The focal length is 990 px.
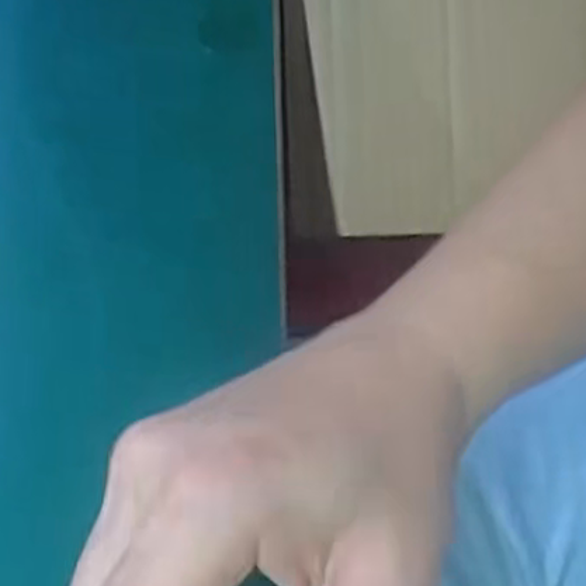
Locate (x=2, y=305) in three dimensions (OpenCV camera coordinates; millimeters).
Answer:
(-120, 5, 396)

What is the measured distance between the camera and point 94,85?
0.442 metres

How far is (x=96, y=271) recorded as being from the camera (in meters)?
0.410

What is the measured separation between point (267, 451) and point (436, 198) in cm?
36.0

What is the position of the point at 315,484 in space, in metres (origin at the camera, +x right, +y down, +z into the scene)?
(0.005, 0.046, 0.236)

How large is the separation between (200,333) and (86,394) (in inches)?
2.11

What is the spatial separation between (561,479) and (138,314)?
7.78 inches

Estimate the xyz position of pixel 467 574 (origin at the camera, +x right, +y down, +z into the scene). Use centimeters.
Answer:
(7.6, 12.5, 44.9)

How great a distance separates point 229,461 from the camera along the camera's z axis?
0.234 meters

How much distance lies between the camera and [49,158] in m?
0.429

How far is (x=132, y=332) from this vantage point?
402 mm

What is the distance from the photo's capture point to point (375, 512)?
0.240m

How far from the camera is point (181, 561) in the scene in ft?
0.726

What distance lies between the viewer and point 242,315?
1.357ft

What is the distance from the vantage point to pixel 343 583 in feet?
0.796

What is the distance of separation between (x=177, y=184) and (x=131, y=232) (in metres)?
0.029

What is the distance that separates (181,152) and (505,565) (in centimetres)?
23.1
